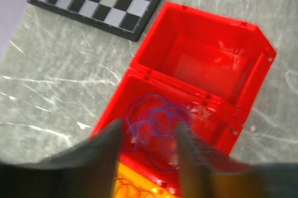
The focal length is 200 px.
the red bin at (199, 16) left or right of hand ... right
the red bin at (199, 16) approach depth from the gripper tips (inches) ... 7.9
